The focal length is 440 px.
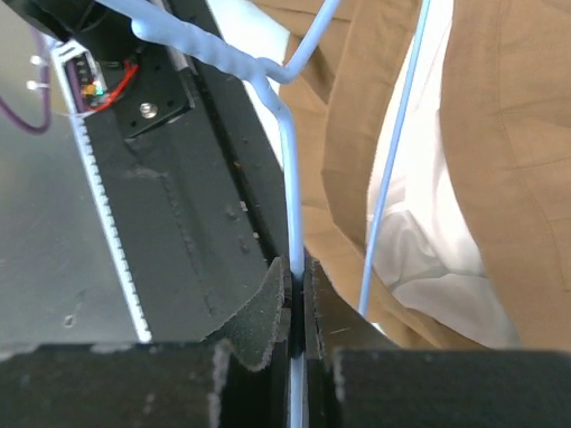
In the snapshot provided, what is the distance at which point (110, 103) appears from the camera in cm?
42.1

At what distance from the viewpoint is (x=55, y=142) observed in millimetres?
438

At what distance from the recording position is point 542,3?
262 millimetres

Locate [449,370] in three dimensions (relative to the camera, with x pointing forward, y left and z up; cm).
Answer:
(3.2, -1.2, -1.2)

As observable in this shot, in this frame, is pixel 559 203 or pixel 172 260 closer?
pixel 559 203

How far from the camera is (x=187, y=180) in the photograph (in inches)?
15.31

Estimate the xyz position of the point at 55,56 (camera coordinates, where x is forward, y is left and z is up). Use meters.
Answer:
(0.457, 0.237, 0.162)

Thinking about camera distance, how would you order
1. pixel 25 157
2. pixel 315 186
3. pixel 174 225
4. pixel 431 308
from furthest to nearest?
pixel 25 157, pixel 174 225, pixel 315 186, pixel 431 308

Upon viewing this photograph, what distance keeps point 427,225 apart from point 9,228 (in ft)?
1.288

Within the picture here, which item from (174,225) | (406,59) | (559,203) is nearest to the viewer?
(559,203)

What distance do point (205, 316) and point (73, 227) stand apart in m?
0.159

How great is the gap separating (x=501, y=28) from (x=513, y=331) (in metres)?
0.183

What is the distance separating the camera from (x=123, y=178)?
407 mm

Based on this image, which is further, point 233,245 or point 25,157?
point 25,157

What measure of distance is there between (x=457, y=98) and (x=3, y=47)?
18.71 inches

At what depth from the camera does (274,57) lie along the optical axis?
1.275ft

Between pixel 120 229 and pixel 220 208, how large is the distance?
0.318ft

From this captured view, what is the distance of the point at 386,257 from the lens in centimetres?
29.1

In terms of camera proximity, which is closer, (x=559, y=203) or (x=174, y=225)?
(x=559, y=203)

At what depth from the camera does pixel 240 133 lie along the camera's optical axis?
1.295 ft

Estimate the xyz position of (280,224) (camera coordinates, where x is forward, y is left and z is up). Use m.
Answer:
(0.368, 0.004, -0.009)

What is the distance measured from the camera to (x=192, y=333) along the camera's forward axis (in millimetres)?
362

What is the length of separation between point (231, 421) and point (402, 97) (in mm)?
292
